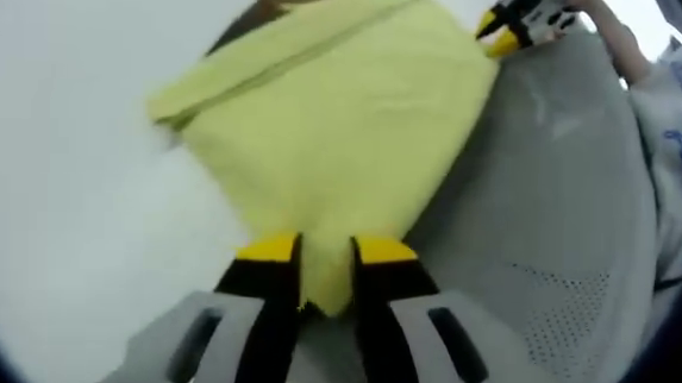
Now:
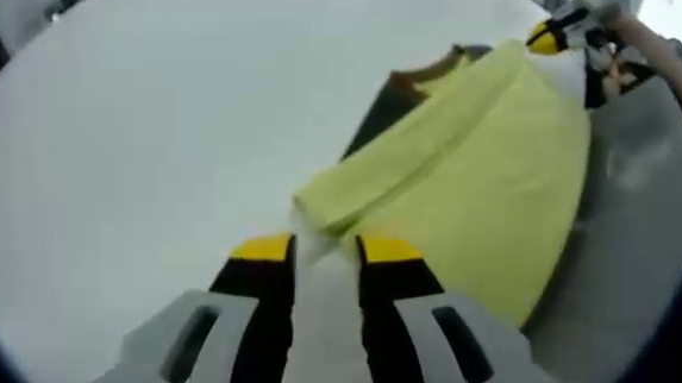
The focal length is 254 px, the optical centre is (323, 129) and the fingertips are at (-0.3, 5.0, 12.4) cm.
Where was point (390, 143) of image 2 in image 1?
[237, 50]
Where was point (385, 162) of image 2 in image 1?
[227, 66]
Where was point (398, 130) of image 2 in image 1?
[247, 39]
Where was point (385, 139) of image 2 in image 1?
[231, 47]
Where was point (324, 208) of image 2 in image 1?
[167, 104]
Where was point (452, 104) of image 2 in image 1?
[316, 21]
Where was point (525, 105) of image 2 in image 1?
[409, 31]
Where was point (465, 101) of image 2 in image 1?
[332, 19]
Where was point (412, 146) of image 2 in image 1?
[258, 54]
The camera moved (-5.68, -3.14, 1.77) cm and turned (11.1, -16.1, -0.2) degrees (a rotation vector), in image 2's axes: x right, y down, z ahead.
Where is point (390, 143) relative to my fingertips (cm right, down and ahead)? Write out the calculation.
Same point in image 1: (237, 50)
Lens distortion: too large to triangulate
Estimated depth ≈ 16.8 cm
Right of the camera ≈ 4.6 cm
Down from the camera ≈ 0.9 cm
Offset = (right, down, depth) − fingertips = (4.6, 0.9, 16.8) − (-0.3, 5.0, 12.4) = (4.9, -4.1, 4.4) cm
Between the fingers? no
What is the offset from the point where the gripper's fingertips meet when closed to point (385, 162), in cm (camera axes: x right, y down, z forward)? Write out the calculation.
Same point in image 1: (227, 66)
Lens distortion: too large to triangulate
Estimated depth ≈ 16.0 cm
Right of the camera = (x − centre x) × depth / focal length = (385 − 323) × 16.0 / 254 = 3.9 cm
Down from the camera = (y − centre y) × depth / focal length = (162 − 129) × 16.0 / 254 = 2.1 cm
Offset = (right, down, depth) − fingertips = (3.9, 2.1, 16.0) − (-0.3, 5.0, 12.4) = (4.2, -2.9, 3.6) cm
Between the fingers? no
